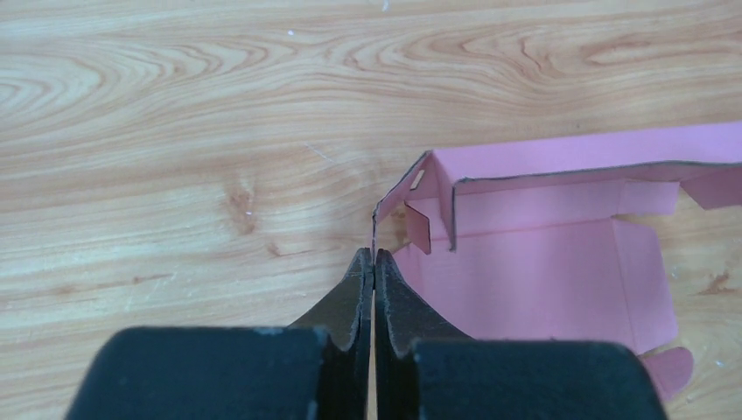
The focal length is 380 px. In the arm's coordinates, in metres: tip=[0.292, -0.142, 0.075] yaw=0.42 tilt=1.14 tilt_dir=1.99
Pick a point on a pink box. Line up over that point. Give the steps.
Pink box: at (543, 271)
Going straight down, the gripper lands at: (371, 273)
Offset right in the picture: about 0.097 m
Offset up in the picture: about 0.002 m
Picture right, in the arm's axes = (cos(yaw), sin(yaw)) = (cos(0.42), sin(0.42)) = (0.913, 0.408)
Picture up, in the arm's axes = (-sin(yaw), cos(yaw)) = (-0.408, 0.913)
Move = offset right * picture right + offset up * picture up = 0.097 * (0.913, 0.408) + 0.002 * (-0.408, 0.913) = (0.088, 0.041) m
Target = tip + move = (0.292, -0.142) + (0.088, 0.041) = (0.380, -0.101) m
Distance to move = sqrt(0.088^2 + 0.041^2) = 0.097 m
Already lined up (within 0.02 m)? 0.097 >= 0.02, so no
